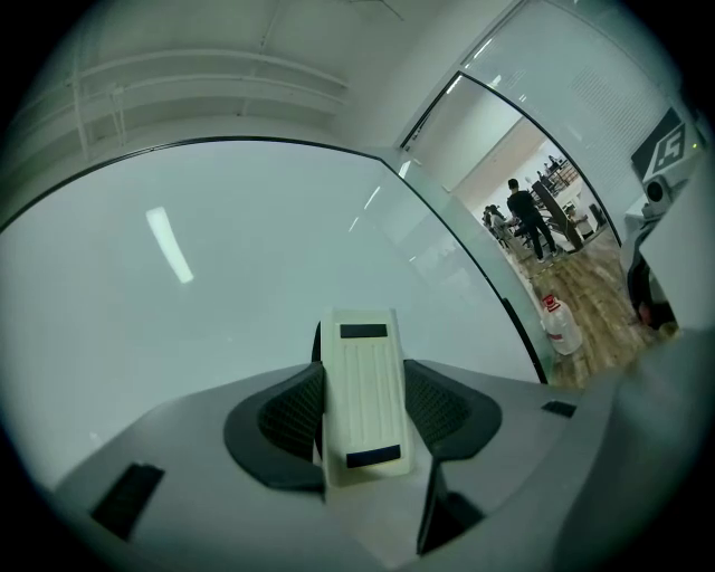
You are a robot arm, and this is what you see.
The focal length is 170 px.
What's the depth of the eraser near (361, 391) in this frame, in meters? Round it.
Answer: It's 0.09 m away.
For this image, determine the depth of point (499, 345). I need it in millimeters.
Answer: Depth: 266 mm.
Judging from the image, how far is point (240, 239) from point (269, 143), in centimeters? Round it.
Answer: The distance is about 24 cm.
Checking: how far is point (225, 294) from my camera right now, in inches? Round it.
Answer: The depth is 4 in.
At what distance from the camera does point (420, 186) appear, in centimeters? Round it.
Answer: Somewhere near 84 cm.
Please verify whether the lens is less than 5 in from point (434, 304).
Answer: Nope.
